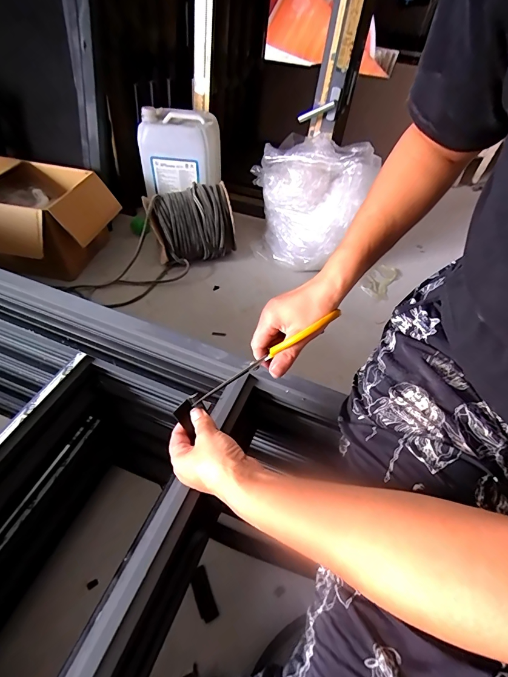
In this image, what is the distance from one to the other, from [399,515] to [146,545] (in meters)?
0.277

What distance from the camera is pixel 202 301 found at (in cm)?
122.3

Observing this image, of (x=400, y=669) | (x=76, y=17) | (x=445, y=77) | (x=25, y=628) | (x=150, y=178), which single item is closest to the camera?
(x=400, y=669)

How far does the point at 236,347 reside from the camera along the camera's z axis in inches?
41.85

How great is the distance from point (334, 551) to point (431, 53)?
0.384 m

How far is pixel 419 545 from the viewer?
194mm

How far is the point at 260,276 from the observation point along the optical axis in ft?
4.267

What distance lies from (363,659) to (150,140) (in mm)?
1435

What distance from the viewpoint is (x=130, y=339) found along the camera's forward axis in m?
0.577

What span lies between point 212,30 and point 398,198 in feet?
4.339

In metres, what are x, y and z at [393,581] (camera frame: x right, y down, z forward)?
(0.078, 0.136, 0.193)

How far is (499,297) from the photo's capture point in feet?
0.760

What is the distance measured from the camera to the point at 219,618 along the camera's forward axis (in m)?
0.626

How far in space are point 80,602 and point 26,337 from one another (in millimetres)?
502

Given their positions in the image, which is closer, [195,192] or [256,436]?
[256,436]

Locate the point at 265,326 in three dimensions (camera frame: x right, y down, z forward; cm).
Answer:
(1.4, -1.5, 41.1)

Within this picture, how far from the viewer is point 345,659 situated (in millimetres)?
220

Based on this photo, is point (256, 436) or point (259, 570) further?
point (259, 570)

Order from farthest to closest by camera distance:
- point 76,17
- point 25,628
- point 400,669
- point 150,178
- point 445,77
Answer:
point 150,178 → point 76,17 → point 25,628 → point 445,77 → point 400,669

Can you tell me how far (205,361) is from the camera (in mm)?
539

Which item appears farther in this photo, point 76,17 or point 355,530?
point 76,17

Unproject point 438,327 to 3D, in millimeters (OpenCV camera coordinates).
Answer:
(187, -11, 348)

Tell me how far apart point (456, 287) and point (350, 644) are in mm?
309
